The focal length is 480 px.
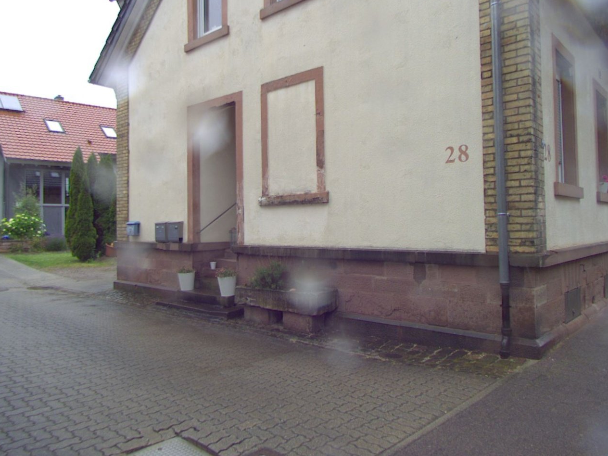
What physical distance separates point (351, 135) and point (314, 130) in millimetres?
722

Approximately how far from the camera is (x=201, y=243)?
378 inches

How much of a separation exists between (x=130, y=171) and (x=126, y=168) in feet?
0.65

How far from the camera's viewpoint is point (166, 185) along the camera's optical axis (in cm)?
1010

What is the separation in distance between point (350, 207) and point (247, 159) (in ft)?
7.73

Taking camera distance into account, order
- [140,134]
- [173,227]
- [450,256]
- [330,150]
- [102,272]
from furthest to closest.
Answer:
1. [102,272]
2. [140,134]
3. [173,227]
4. [330,150]
5. [450,256]

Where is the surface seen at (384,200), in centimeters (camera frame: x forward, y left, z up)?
(679, -110, 37)

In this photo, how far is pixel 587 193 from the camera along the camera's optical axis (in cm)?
741

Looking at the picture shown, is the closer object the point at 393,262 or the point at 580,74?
the point at 393,262

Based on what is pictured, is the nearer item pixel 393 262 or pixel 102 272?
pixel 393 262

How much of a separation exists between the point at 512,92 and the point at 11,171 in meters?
26.9

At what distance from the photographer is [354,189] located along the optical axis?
23.3ft

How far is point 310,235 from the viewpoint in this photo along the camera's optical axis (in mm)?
7651

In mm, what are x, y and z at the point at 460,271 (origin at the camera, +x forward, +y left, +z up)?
(6157, -1898, -510)

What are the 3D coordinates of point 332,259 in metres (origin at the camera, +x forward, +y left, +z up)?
(7.34, -0.42, -0.46)

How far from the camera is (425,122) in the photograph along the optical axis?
21.2 ft

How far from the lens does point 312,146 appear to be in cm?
761

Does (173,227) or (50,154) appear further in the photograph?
(50,154)

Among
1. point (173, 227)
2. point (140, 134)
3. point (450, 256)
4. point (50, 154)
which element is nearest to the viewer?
point (450, 256)

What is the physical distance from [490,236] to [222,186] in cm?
588

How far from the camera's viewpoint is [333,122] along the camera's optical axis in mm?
7327

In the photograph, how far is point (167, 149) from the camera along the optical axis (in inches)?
396

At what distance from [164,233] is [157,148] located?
190 centimetres
